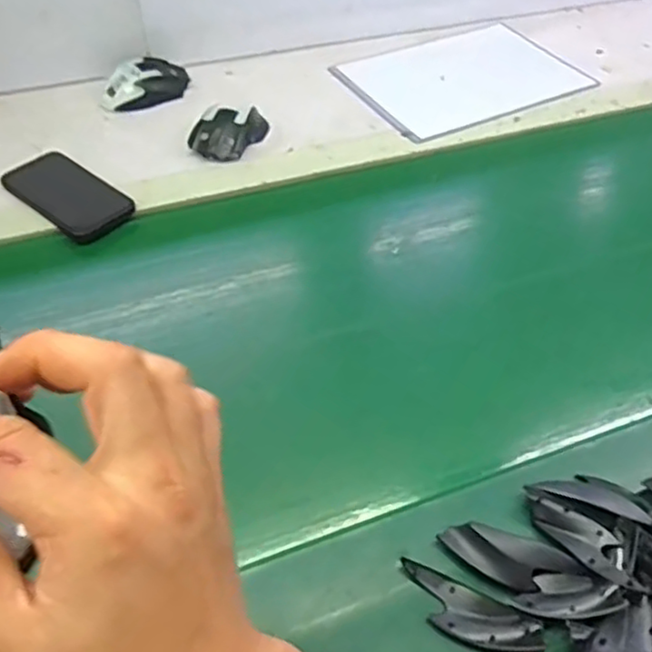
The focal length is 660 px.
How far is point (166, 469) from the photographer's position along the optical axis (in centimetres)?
23.6

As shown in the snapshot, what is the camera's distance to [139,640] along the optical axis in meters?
0.217

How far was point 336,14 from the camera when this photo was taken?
34.91 inches

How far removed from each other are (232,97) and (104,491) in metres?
0.694

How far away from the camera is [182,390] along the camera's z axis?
10.17 inches

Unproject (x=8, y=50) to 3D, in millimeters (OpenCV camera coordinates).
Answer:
(-510, -446, 1087)

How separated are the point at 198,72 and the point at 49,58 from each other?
0.416 metres

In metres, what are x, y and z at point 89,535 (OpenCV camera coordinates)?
(-0.072, 0.064, 0.207)

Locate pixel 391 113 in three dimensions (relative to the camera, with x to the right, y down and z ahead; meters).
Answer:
(0.084, -0.269, 0.833)

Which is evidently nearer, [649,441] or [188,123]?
[649,441]

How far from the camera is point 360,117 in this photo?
0.796 m

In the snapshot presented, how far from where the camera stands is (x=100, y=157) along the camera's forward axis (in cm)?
74.5

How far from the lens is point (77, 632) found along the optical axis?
210 millimetres

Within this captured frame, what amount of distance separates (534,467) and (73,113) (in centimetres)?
65.4

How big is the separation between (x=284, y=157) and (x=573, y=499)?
482 mm

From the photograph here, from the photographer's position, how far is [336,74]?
34.42 inches

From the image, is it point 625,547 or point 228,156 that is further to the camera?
point 228,156

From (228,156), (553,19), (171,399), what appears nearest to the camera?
(171,399)

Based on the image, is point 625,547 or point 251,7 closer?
point 625,547

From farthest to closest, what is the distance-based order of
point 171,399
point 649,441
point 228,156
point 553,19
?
point 553,19
point 228,156
point 649,441
point 171,399

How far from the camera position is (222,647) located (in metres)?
0.241

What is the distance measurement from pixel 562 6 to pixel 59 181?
0.785 m

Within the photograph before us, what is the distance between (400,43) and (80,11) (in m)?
0.599
